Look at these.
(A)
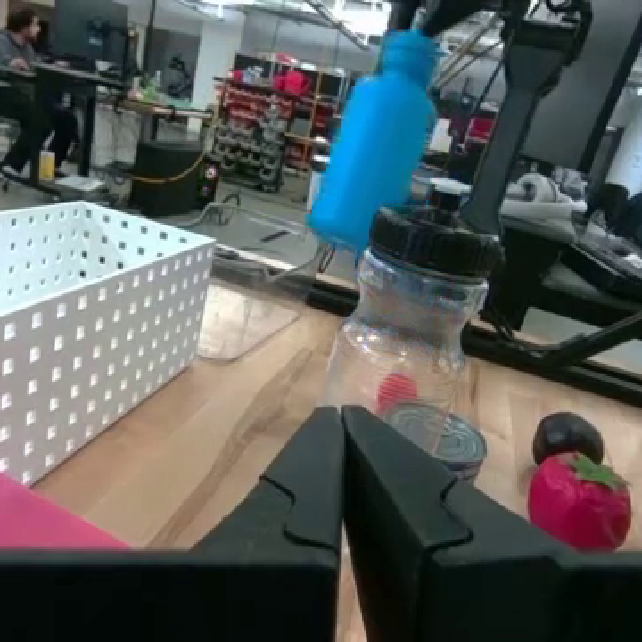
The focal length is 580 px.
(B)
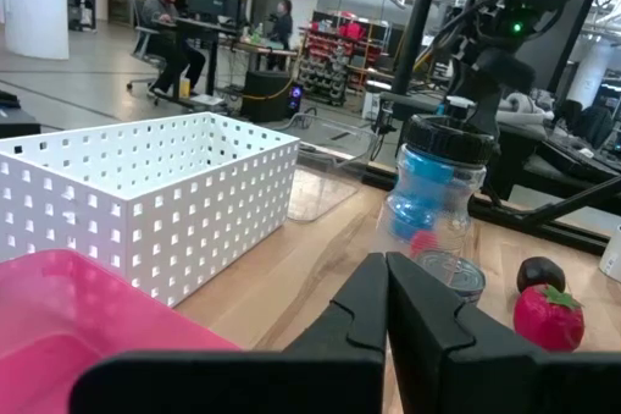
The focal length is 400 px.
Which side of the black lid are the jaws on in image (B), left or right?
Left
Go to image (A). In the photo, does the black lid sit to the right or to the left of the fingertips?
Right
